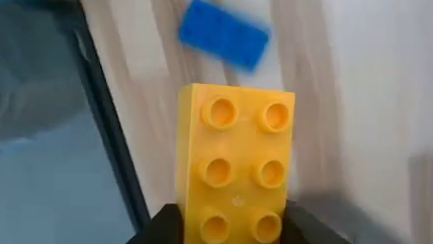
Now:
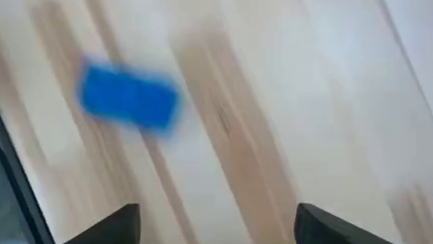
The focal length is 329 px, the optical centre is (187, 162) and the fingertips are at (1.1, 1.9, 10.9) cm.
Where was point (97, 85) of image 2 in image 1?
[197, 19]
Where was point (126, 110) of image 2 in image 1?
[217, 46]
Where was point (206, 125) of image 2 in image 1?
[283, 70]
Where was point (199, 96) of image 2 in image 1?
[283, 46]
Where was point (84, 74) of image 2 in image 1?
[186, 5]
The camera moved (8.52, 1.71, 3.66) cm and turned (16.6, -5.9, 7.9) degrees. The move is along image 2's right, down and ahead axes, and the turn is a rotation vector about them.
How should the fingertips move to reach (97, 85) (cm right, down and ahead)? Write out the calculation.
Same point in image 1: (197, 19)
Lens distortion: small
Corrected for the turn = (197, 19) rotated by (-16.6, 5.9, -7.9) degrees = (217, 119)
Shift in x = 217 - 97 = 120 px
Pixels from centre = 217 - 187 = 30 px
Depth = (focal length * move right - pixels from centre * move ahead) / shift = (329 * 8.52 - 30 * 3.66) / 120 = (2803.08 - 109.8) / 120 = 2693.28 / 120 = 22.4 cm
Right of the camera = (x - centre x) * depth / focal length = (97 - 187) * 22.4 / 329 = -6.1 cm
Down from the camera = (y - centre y) * depth / focal length = (85 - 162) * 22.4 / 329 = -5.2 cm
Offset = (right, down, depth) - fingertips = (-6.1, -5.2, 22.4) - (1.1, 1.9, 10.9) = (-7.2, -7.1, 11.5) cm
Would the fingertips close on that exact spot? no
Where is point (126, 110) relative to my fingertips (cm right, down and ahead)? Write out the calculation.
Same point in image 1: (217, 46)
Lens distortion: small
Corrected for the turn = (217, 46) rotated by (-16.6, 5.9, -7.9) degrees = (240, 140)
Shift in x = 240 - 126 = 114 px
Pixels from centre = 240 - 187 = 53 px
Depth = (focal length * move right - pixels from centre * move ahead) / shift = (329 * 8.52 - 53 * 3.66) / 114 = (2803.08 - 193.98) / 114 = 2609.1 / 114 = 22.9 cm
Right of the camera = (x - centre x) * depth / focal length = (126 - 187) * 22.9 / 329 = -4.2 cm
Down from the camera = (y - centre y) * depth / focal length = (110 - 162) * 22.9 / 329 = -3.6 cm
Offset = (right, down, depth) - fingertips = (-4.2, -3.6, 22.9) - (1.1, 1.9, 10.9) = (-5.3, -5.5, 12.0) cm
Would the fingertips close on that exact spot? no
